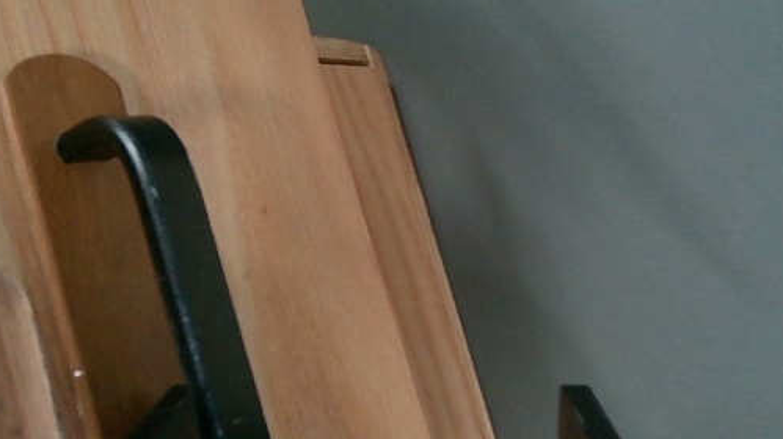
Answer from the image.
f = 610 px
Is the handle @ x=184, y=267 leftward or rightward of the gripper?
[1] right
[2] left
2
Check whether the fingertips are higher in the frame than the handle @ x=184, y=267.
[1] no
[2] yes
1
